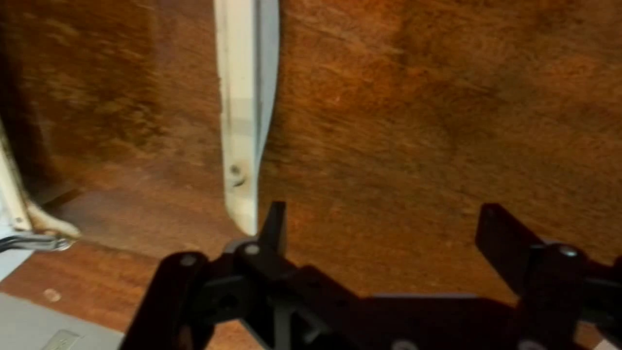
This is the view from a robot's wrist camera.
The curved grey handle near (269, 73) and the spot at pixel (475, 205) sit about 136 mm from each other.
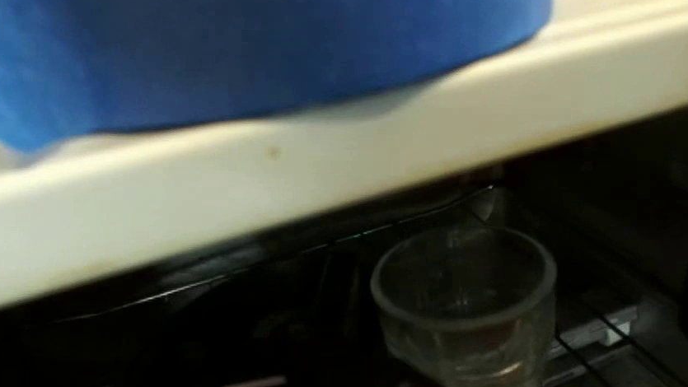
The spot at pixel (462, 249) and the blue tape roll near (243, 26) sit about 131 mm from each other.
